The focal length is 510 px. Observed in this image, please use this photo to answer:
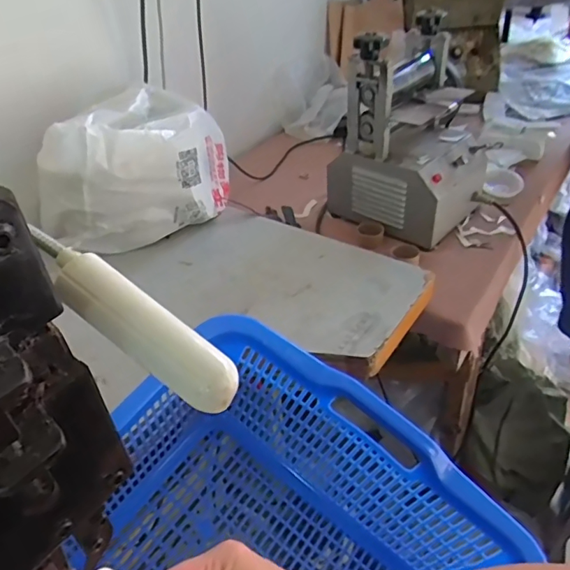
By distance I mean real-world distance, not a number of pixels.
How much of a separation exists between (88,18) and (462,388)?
817 millimetres

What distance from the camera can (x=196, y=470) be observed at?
0.581m

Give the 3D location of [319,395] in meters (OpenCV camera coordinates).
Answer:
(0.035, 0.112, 0.512)

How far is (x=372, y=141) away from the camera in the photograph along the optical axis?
0.755m

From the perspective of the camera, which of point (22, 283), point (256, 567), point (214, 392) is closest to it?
point (22, 283)

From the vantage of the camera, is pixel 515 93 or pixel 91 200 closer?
pixel 91 200

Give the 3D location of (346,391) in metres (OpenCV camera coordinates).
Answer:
(0.060, 0.103, 0.490)

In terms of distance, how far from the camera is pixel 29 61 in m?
0.723

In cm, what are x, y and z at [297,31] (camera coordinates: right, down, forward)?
(3.3, -65.2, 129.1)

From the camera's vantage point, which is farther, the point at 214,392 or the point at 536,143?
the point at 536,143

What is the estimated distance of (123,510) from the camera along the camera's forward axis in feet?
1.780

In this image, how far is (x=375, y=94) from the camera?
708 millimetres

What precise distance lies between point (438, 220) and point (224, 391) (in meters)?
0.627

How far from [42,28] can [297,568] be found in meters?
0.781

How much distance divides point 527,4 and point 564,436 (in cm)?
115.8

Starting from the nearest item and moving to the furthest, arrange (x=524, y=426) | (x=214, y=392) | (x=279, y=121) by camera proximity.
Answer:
(x=214, y=392)
(x=524, y=426)
(x=279, y=121)

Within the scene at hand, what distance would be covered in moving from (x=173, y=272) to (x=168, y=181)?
4.91 inches

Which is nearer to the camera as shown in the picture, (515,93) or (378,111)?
(378,111)

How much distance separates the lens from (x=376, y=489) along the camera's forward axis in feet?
1.778

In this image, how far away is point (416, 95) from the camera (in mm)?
771

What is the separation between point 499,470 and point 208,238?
0.705 metres

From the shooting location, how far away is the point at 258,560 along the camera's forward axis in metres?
0.303

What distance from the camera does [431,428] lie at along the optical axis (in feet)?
3.045
